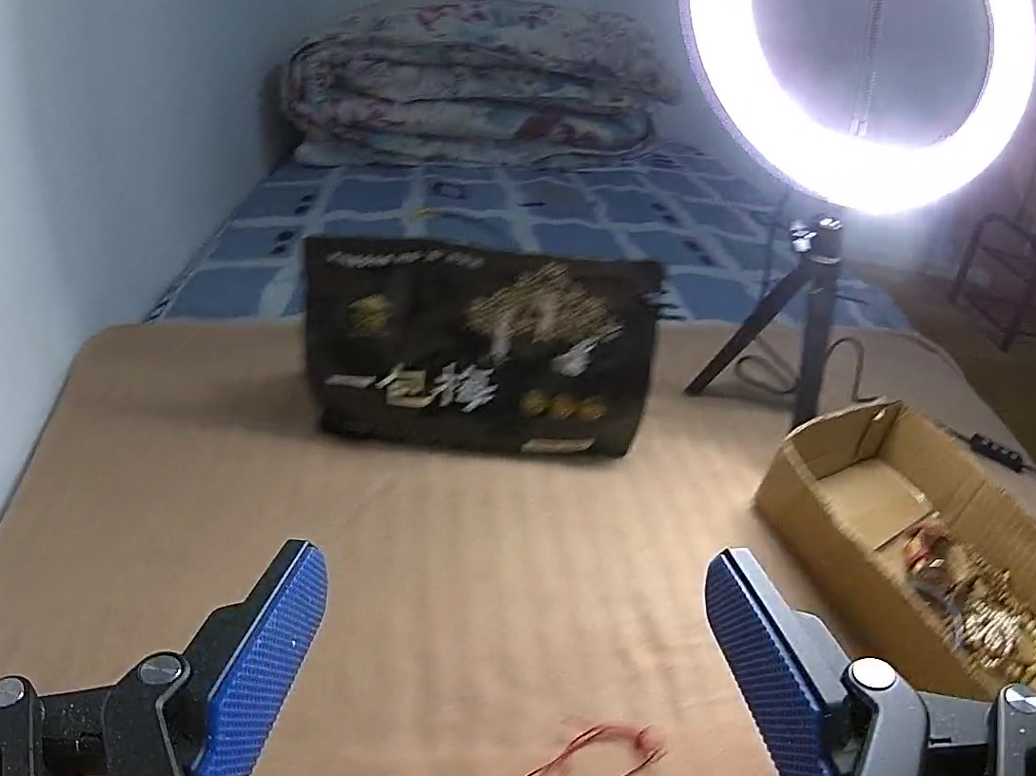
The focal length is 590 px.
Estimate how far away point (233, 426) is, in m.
0.411
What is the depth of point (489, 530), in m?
0.365
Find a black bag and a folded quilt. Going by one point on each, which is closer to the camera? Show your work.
Black bag: at (484, 359), depth: about 39.1 cm
Folded quilt: at (469, 79), depth: about 94.6 cm
Comparison: 39.1 < 94.6
Closer to the camera: black bag
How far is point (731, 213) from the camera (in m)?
0.994
